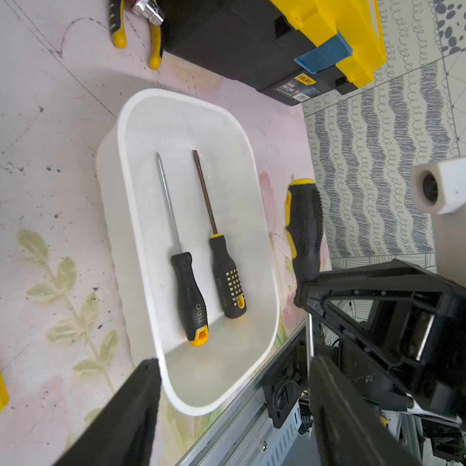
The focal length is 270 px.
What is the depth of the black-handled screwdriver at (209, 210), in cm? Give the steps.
Physical size ≈ 19.2 cm
Endpoints: (193, 150), (237, 317)
Size in the image = √((237 - 193)² + (317 - 150)²) = 173 px
Depth = focal length · physical size / size in the image = 270 · 19.2 / 173 = 30.0 cm
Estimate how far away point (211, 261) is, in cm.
32.3
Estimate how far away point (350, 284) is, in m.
0.18
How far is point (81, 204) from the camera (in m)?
0.22
